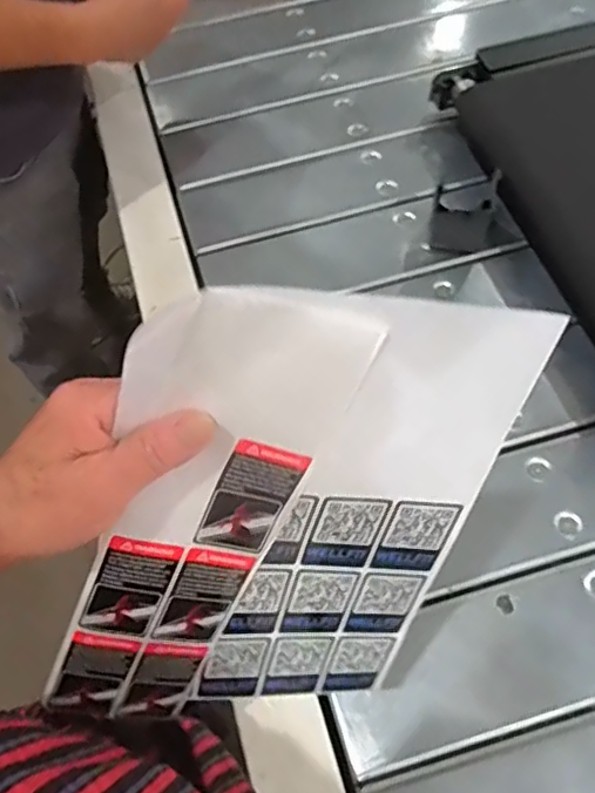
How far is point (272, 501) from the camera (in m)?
0.320
